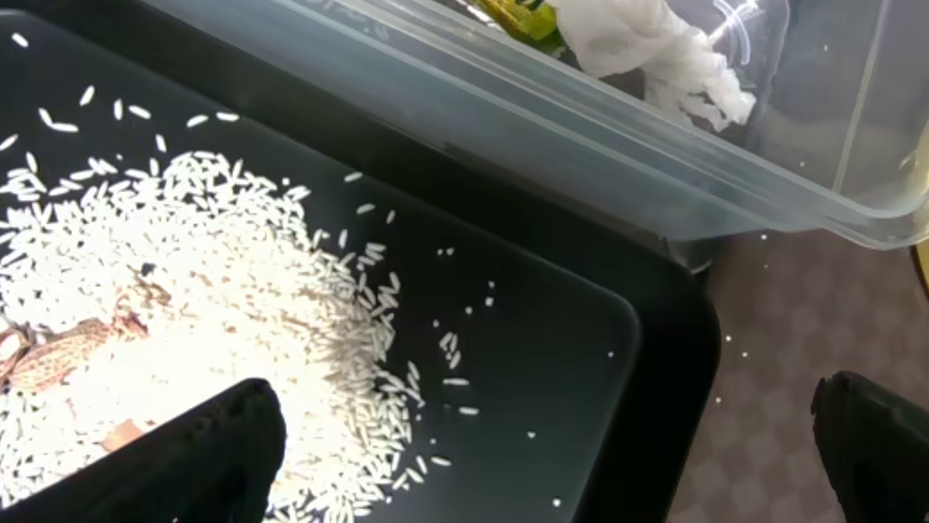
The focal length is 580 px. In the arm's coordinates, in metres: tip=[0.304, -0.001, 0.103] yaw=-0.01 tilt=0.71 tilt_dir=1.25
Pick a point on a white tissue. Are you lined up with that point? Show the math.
White tissue: pixel (625, 33)
Spot straight below the gripper: (459, 363)
Offset right in the picture ≈ 0.043 m
Offset up in the picture ≈ 0.105 m
Picture right, in the arm's axes = (cos(yaw), sin(yaw)) = (cos(-0.01), sin(-0.01)) = (1.000, -0.010)
Picture up, in the arm's axes = (-sin(yaw), cos(yaw)) = (0.010, 1.000)
Move = offset right × picture right + offset up × picture up = 0.043 × (1.000, -0.010) + 0.105 × (0.010, 1.000) = (0.044, 0.105) m
Target = tip + move = (0.304, -0.001) + (0.044, 0.105) = (0.348, 0.104) m
Distance to move = √(0.044² + 0.105²) = 0.114 m
Lined up (within 0.02 m)? 0.114 ≥ 0.02, so no
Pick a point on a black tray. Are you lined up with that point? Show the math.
Black tray: pixel (598, 300)
Spot straight below the gripper: (459, 363)
Offset right in the picture ≈ 0.051 m
Offset up in the picture ≈ 0.024 m
Picture right, in the arm's axes = (cos(yaw), sin(yaw)) = (cos(-0.01), sin(-0.01)) = (1.000, -0.010)
Picture up, in the arm's axes = (-sin(yaw), cos(yaw)) = (0.010, 1.000)
Move = offset right × picture right + offset up × picture up = 0.051 × (1.000, -0.010) + 0.024 × (0.010, 1.000) = (0.051, 0.023) m
Target = tip + move = (0.304, -0.001) + (0.051, 0.023) = (0.355, 0.022) m
Distance to move = √(0.051² + 0.023²) = 0.056 m
Lined up (within 0.02 m)? 0.056 ≥ 0.02, so no
